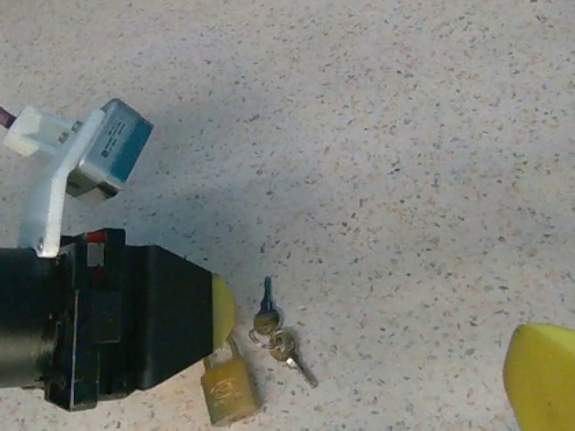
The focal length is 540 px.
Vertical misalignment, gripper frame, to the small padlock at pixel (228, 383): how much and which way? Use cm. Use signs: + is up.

-14.1

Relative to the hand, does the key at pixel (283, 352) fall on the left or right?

right

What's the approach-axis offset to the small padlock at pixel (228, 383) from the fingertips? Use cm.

11.5

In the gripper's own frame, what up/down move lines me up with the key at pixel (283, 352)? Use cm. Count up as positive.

-13.3

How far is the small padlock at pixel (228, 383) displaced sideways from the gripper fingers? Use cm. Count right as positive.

-0.2

